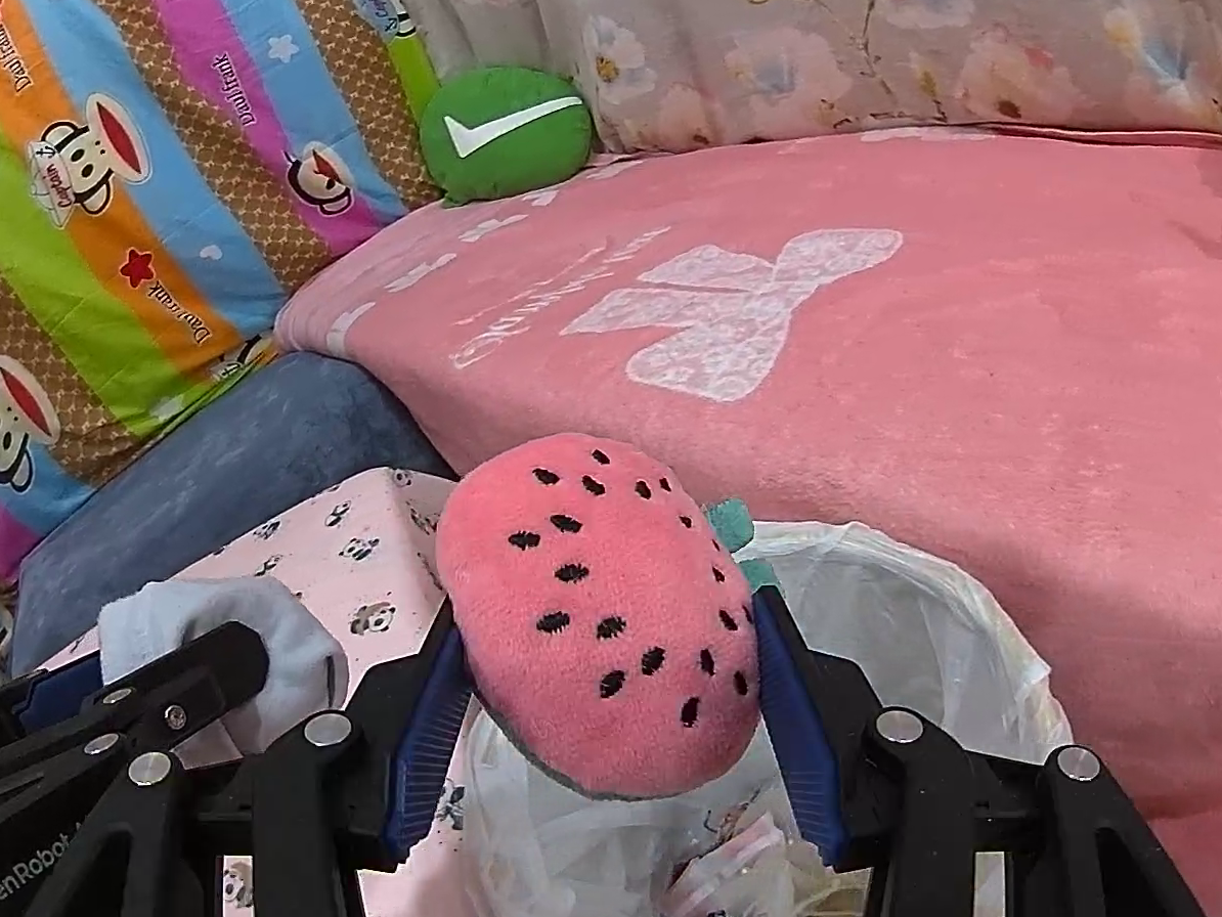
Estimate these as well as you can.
What is the camera-frame offset (left/right, up/down, forward/back) of the pink watermelon-pattern plush at (601, 604) relative to the white plastic bag at (533, 844)? (in centimeters)
Right: 3.1 centimetres; up: 13.9 centimetres; back: 12.5 centimetres.

Please say whether the pink watermelon-pattern plush at (601, 604) is too wide for gripper fingers that open to 3 centimetres. Write 1 for yes and 0 for no.
1

